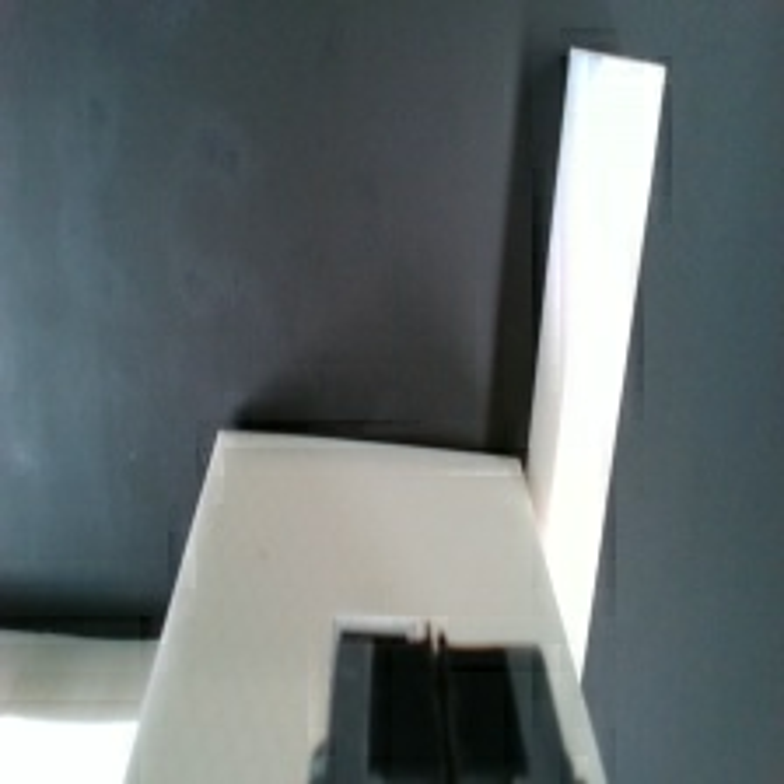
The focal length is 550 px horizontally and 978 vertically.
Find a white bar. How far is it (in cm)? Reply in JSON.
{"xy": [614, 103], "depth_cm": 17.4}
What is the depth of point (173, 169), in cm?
19.9
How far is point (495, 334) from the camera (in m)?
0.218
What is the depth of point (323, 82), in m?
0.196
